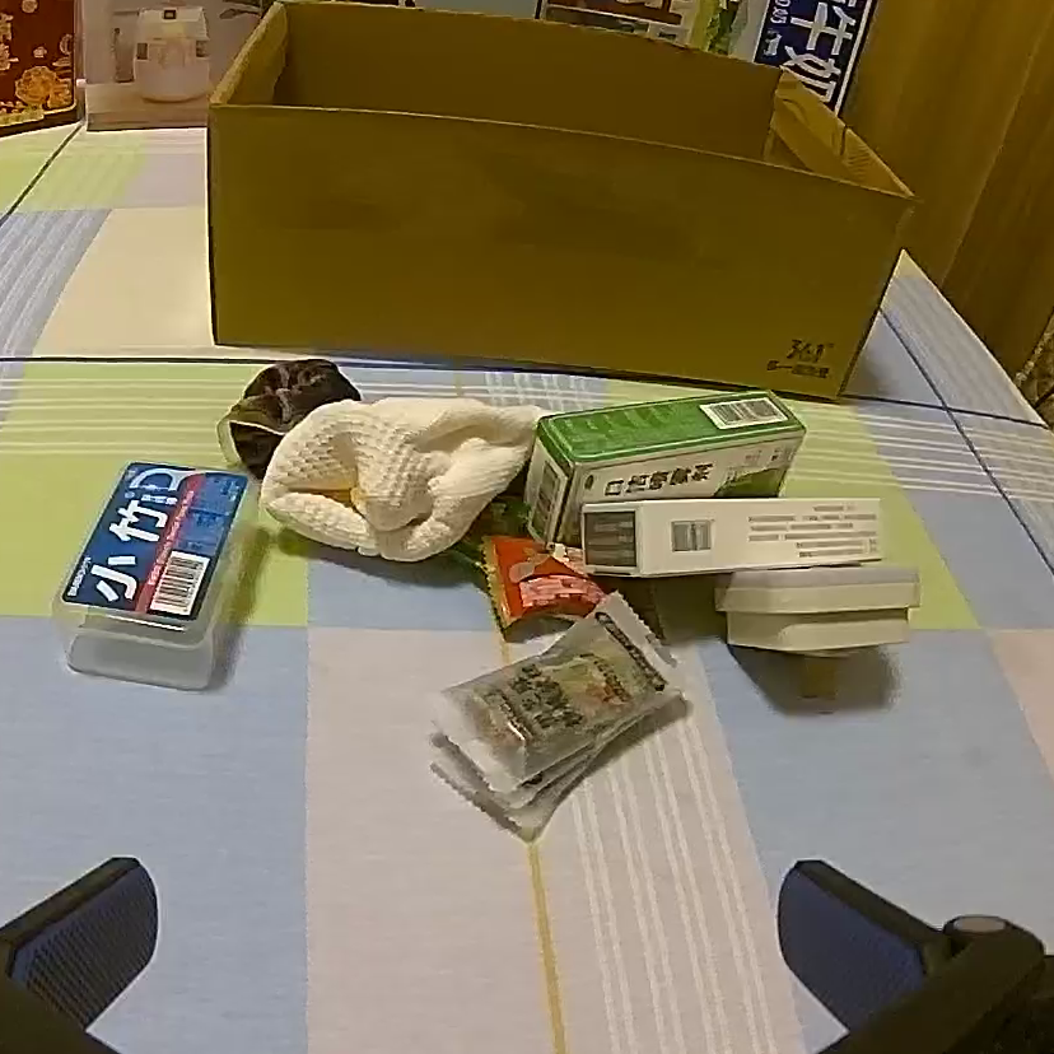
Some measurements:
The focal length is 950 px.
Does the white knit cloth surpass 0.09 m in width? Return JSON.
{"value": false}
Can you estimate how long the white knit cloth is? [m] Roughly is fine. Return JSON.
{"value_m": 0.09}
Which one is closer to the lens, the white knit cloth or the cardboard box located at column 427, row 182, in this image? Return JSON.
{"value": "white knit cloth"}
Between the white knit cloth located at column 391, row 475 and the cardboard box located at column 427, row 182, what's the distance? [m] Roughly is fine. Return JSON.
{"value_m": 0.15}
